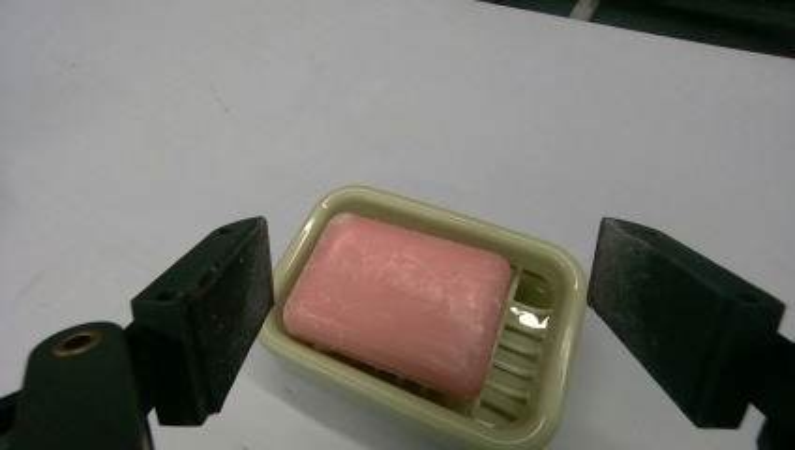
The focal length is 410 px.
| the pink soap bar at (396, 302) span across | 53 mm |
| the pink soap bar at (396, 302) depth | 148 mm |
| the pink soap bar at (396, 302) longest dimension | 76 mm |
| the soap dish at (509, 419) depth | 143 mm |
